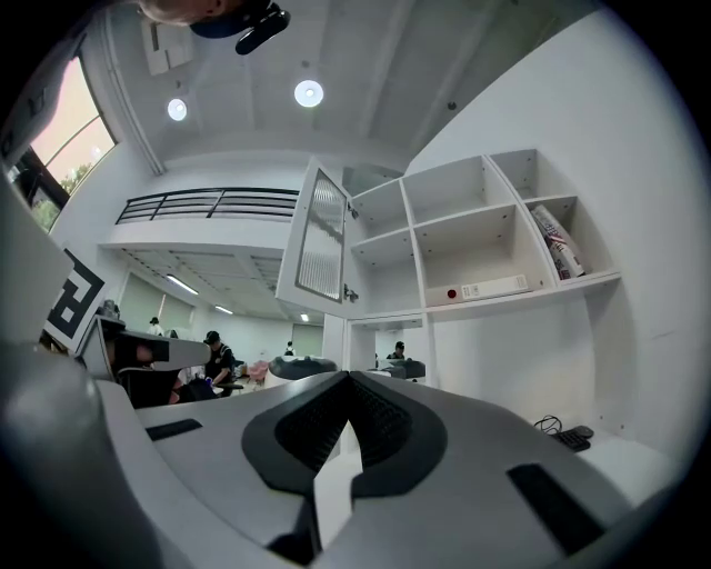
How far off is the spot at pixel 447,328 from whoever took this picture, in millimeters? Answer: 1176
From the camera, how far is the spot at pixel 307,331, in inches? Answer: 228.7
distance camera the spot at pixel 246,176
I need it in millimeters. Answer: 2582
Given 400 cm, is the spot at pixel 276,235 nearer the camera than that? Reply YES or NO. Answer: YES
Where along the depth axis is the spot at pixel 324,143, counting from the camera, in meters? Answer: 3.070
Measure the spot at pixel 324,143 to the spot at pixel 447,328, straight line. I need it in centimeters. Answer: 427.8
